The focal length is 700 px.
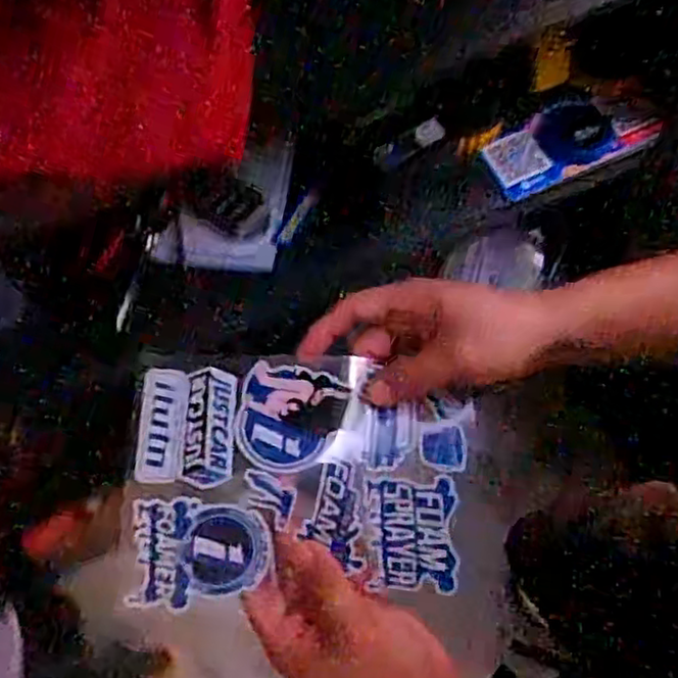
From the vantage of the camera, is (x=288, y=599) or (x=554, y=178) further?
(x=554, y=178)

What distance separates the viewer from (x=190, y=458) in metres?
0.393

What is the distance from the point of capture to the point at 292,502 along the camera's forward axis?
396 mm

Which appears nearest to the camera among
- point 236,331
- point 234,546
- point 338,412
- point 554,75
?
point 234,546

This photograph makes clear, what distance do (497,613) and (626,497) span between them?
0.342 ft

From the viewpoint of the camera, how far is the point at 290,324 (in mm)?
853

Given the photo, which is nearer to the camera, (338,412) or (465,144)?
(338,412)

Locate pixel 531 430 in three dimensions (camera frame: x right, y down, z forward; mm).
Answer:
(119, 57, 432)

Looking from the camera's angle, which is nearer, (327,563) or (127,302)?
(327,563)

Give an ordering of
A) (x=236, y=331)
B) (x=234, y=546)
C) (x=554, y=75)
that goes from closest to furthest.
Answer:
(x=234, y=546) < (x=554, y=75) < (x=236, y=331)

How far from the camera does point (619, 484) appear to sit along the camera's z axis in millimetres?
422

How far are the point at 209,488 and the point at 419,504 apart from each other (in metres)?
0.126

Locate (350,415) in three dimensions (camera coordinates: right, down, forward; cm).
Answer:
(0.7, 4.6, 41.9)

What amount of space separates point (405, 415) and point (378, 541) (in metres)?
0.077

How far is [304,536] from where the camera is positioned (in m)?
0.395

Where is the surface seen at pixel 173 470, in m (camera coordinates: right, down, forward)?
(-0.091, 0.072, 0.387)

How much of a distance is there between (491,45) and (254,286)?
1.182 ft

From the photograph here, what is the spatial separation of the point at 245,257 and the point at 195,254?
0.182 ft

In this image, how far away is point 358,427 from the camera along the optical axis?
418 mm

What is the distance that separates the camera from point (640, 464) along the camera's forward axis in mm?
420

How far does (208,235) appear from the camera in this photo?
779mm

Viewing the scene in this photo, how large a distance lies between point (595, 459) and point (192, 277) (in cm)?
51.3

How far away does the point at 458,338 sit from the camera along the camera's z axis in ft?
1.419
